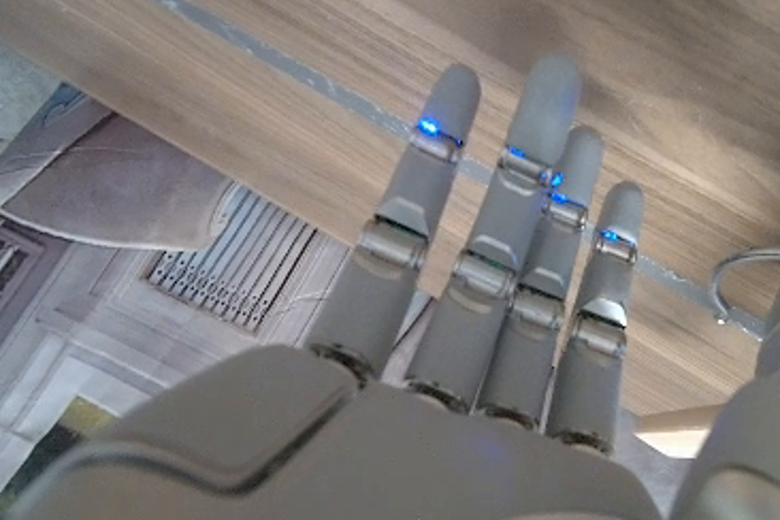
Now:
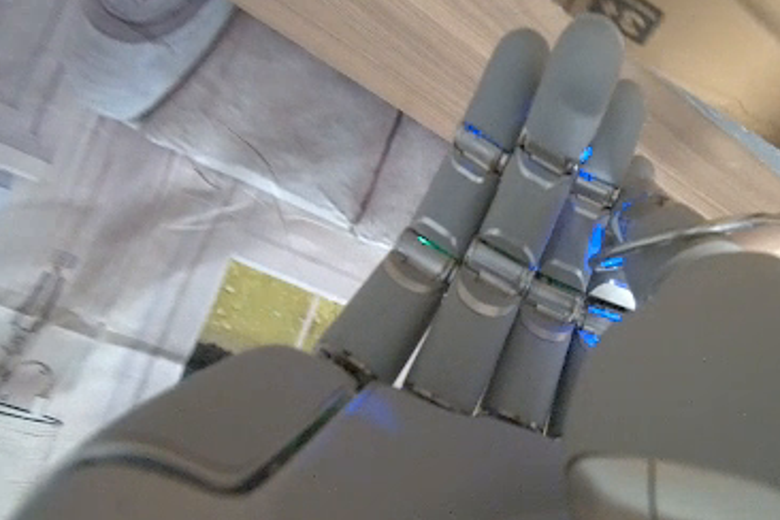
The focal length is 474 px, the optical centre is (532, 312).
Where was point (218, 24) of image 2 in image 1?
[417, 310]
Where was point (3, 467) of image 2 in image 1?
out of view
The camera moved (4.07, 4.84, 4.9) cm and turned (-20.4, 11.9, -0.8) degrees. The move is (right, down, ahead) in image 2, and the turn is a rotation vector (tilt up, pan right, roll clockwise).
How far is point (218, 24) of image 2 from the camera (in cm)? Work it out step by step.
Same point in image 1: (417, 310)
Lens distortion: small, but non-square pixels can throw off triangulation
Depth by eye ≈ 41.9 cm
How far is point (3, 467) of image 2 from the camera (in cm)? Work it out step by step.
Same point in image 1: out of view, so can't triangulate
Depth by eye ≈ 36.9 cm
